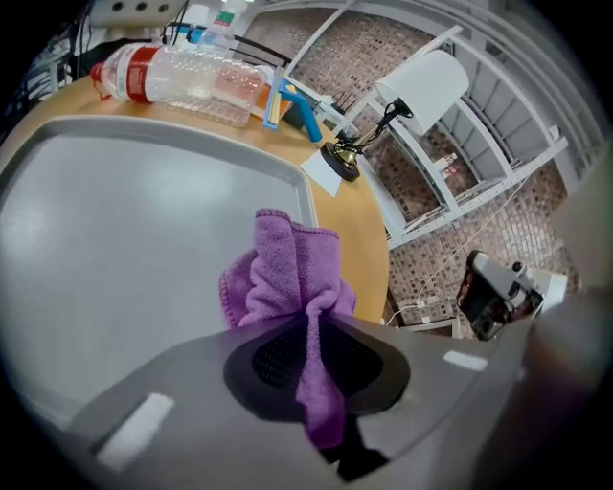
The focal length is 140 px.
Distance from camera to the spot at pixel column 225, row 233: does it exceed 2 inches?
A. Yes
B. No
A. Yes

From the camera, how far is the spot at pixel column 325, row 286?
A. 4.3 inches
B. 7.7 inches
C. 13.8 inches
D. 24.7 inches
A. 4.3 inches

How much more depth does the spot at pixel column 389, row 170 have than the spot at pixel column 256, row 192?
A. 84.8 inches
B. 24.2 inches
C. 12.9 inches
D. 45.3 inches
D. 45.3 inches

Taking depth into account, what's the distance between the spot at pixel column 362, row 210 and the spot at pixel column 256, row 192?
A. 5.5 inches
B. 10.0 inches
B. 10.0 inches

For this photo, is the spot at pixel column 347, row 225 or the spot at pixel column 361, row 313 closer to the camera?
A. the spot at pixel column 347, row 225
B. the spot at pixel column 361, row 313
B. the spot at pixel column 361, row 313

